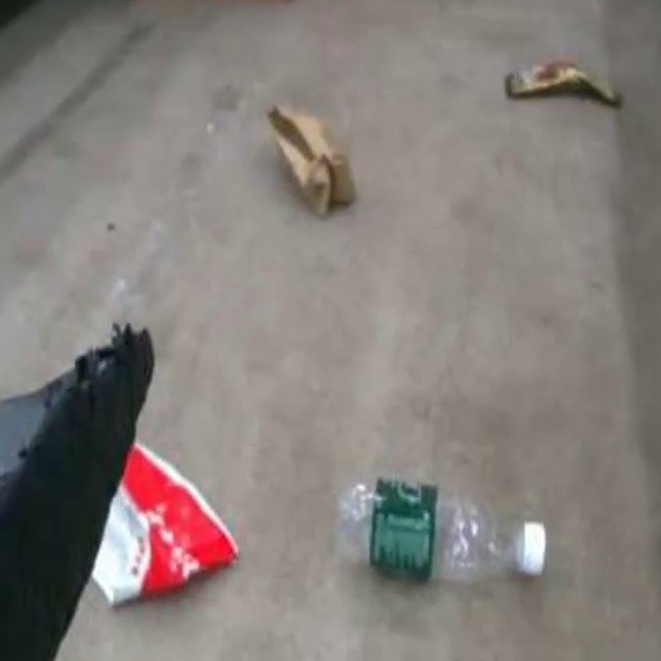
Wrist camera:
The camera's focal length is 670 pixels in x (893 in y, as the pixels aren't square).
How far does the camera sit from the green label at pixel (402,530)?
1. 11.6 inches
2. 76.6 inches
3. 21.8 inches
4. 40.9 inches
3. 21.8 inches

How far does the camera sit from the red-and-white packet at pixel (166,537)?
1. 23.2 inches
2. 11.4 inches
1. 23.2 inches

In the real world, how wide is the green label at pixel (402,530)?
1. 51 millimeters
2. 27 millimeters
1. 51 millimeters

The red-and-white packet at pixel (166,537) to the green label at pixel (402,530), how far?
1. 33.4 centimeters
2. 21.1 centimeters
2. 21.1 centimeters

